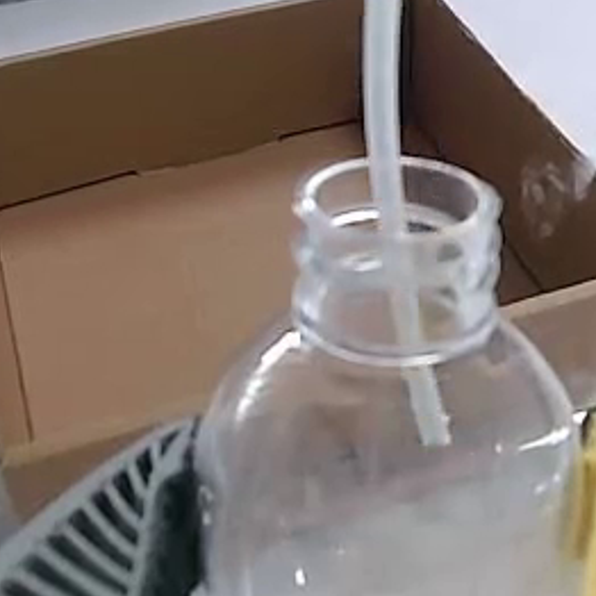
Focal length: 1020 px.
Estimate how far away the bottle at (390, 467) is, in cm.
11.8
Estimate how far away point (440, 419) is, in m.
0.118
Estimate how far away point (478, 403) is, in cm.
11.8
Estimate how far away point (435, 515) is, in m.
0.117
